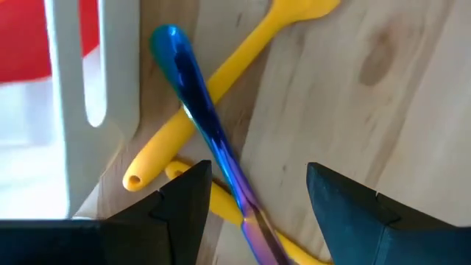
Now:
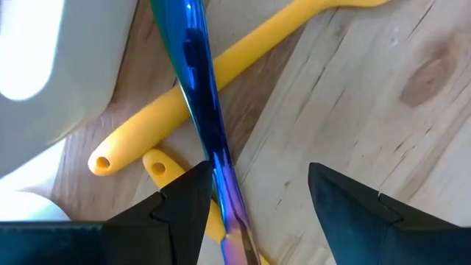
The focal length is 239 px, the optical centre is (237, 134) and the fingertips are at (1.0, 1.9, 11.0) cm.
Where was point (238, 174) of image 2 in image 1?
[244, 168]
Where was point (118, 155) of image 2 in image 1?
[145, 171]
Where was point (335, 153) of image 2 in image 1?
[318, 135]
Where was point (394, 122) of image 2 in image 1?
[360, 100]
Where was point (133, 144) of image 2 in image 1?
[156, 160]
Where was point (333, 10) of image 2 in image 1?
[290, 26]
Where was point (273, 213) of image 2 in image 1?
[278, 193]
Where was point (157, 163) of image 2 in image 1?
[178, 172]
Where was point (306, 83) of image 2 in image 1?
[283, 85]
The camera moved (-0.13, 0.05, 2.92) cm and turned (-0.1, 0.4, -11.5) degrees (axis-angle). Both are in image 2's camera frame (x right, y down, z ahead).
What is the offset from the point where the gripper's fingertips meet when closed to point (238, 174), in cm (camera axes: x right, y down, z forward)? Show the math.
Match in image 1: (244, 168)
Lens distortion: small
Corrected for the turn = (244, 168) rotated by (0.1, -0.4, 11.5) degrees = (235, 168)
Parallax in y = 168 - 174 = -6 px, too small to triangulate
Depth by eye ≈ 13.1 cm
Right of the camera = (x - centre x) · depth / focal length = (238 - 237) · 13.1 / 239 = 0.1 cm
Down from the camera = (y - centre y) · depth / focal length = (174 - 134) · 13.1 / 239 = 2.2 cm
From the fingertips = (right, down, depth) - fingertips = (0.1, 2.2, 13.1) - (1.0, 1.9, 11.0) = (-0.9, 0.3, 2.1) cm
Between the fingers? no
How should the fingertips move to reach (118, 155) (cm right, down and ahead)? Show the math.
Match in image 1: (145, 171)
Lens distortion: small
Corrected for the turn = (145, 171) rotated by (0.1, -0.4, 11.5) degrees = (138, 151)
Parallax in x = 138 - 118 = 20 px
Pixels from centre = 138 - 237 = -99 px
Depth = (focal length · move right - pixels from centre · move ahead) / parallax = (239 · (-0.13) - (-99) · 2.92) / 20 = (-31.07 - (-289.08)) / 20 = 258.01 / 20 = 12.9 cm
Right of the camera = (x - centre x) · depth / focal length = (118 - 237) · 12.9 / 239 = -6.4 cm
Down from the camera = (y - centre y) · depth / focal length = (155 - 134) · 12.9 / 239 = 1.1 cm
From the fingertips = (right, down, depth) - fingertips = (-6.4, 1.1, 12.9) - (1.0, 1.9, 11.0) = (-7.4, -0.8, 1.9) cm
Between the fingers? no
